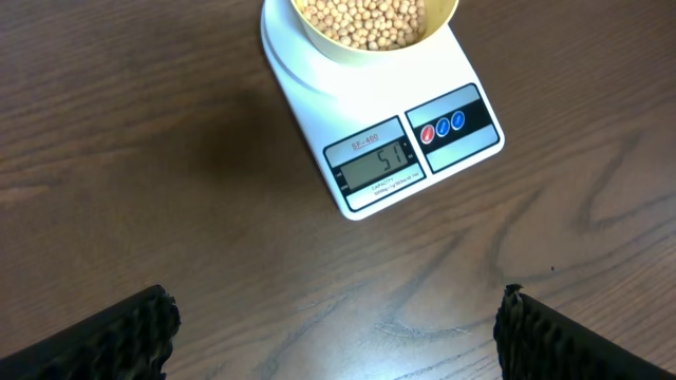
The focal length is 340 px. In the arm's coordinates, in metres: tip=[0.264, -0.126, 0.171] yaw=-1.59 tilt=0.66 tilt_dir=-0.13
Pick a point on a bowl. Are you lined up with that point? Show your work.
Bowl: at (351, 56)
Going straight down, the gripper lands at: (320, 279)
Offset right in the image: about 0.016 m
Offset up in the image: about 0.150 m
Image right, in the arm's axes = (cos(yaw), sin(yaw)) = (cos(-1.59), sin(-1.59)) = (-0.019, -1.000)
Image up, in the arm's axes = (-sin(yaw), cos(yaw)) = (1.000, -0.019)
Move = offset right * image right + offset up * image up = 0.016 * (-0.019, -1.000) + 0.150 * (1.000, -0.019) = (0.150, -0.019) m
New position = tip + move = (0.264, -0.126) + (0.150, -0.019) = (0.414, -0.145) m
Distance to move = sqrt(0.150^2 + (-0.019)^2) = 0.151 m
Lined up (within 0.02 m)? 0.151 >= 0.02, so no
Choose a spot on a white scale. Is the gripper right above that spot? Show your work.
White scale: at (397, 120)
Going straight down, the gripper lands at: (320, 279)
Offset right in the image: about 0.059 m
Offset up in the image: about 0.124 m
Image right, in the arm's axes = (cos(yaw), sin(yaw)) = (cos(-1.59), sin(-1.59)) = (-0.019, -1.000)
Image up, in the arm's axes = (-sin(yaw), cos(yaw)) = (1.000, -0.019)
Move = offset right * image right + offset up * image up = 0.059 * (-0.019, -1.000) + 0.124 * (1.000, -0.019) = (0.123, -0.061) m
New position = tip + move = (0.264, -0.126) + (0.123, -0.061) = (0.387, -0.187) m
Distance to move = sqrt(0.123^2 + (-0.061)^2) = 0.137 m
Lined up (within 0.02 m)? 0.137 >= 0.02, so no
